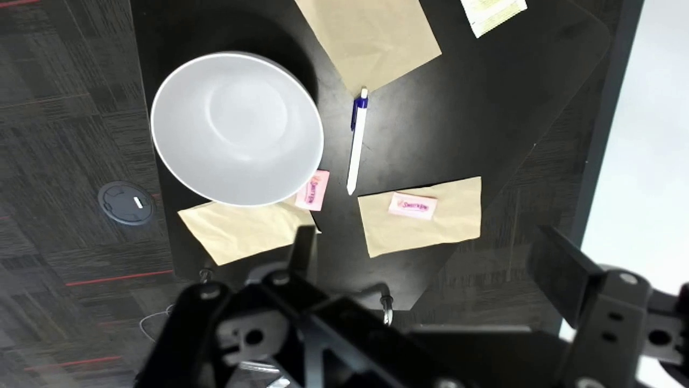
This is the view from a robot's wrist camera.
Operator: Find the real distance, not the image one, between the pen located at x=356, y=146 and the table located at x=441, y=119. [meters]
Robot: 0.11
Operator: Is pixel x=510, y=298 nearer to the point the photo was taken from than pixel x=39, y=233? Return a boolean.
Robot: false
Operator: The pen located at x=356, y=146 or pixel x=109, y=202, farther from camera?
Robot: pixel x=109, y=202
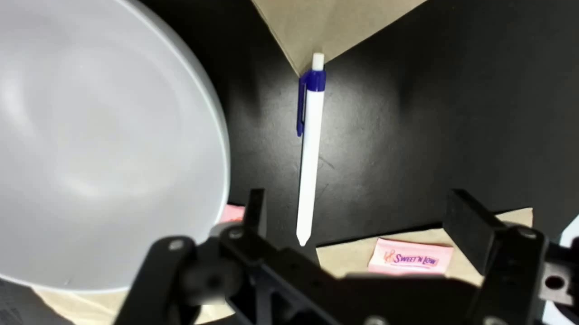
Operator: Find the real distance, not the image one, between the faintly shiny tabletop located at x=370, y=148 and pixel x=501, y=242. [meters]
Robot: 0.12
Operator: Is the softly glossy bowl located at x=224, y=148 nearer to the point the photo was taken from than the pen located at x=311, y=151? Return a boolean.
Robot: true
Operator: Pixel x=168, y=81 or the faintly shiny tabletop located at x=370, y=148, farther from camera?
Robot: faintly shiny tabletop located at x=370, y=148
